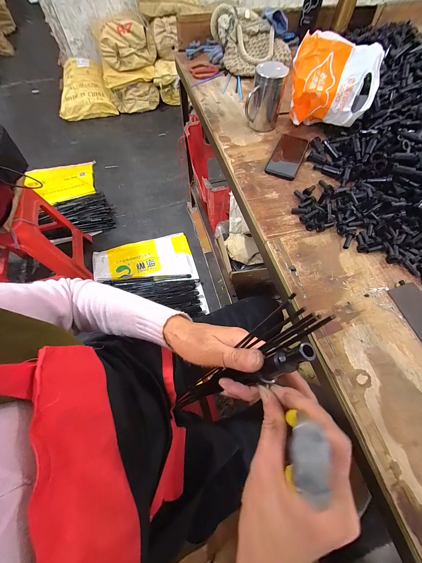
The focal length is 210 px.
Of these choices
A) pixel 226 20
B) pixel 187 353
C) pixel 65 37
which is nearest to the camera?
pixel 187 353

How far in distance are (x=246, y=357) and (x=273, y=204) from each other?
38.2 centimetres

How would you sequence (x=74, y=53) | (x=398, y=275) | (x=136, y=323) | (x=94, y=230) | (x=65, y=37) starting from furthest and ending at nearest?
(x=74, y=53) > (x=65, y=37) > (x=94, y=230) > (x=398, y=275) > (x=136, y=323)

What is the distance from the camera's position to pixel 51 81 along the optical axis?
1877 mm

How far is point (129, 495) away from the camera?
196 millimetres

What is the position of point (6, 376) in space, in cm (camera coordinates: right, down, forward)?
(-15.2, 7.1, 15.7)

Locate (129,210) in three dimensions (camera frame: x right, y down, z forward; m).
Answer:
(-0.532, -0.468, 1.388)

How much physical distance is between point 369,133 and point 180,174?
1208 mm

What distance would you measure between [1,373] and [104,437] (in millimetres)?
115

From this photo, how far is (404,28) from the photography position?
26.72 inches

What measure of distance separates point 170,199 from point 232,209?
2.519ft

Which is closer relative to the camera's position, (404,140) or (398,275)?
(398,275)

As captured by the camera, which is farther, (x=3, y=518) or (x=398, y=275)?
(x=398, y=275)

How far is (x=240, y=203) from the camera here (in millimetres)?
507

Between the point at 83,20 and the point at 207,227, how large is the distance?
208.8 cm

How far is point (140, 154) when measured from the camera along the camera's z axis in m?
1.613

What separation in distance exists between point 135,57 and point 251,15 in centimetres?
131.1

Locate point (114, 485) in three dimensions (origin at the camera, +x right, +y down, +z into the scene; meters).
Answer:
(-0.087, 0.184, 0.191)

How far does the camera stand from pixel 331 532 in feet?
0.417

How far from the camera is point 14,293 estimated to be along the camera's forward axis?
0.840ft

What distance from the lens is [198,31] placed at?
2.438ft

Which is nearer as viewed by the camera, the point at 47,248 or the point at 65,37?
the point at 47,248

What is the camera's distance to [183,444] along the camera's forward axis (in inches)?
15.61
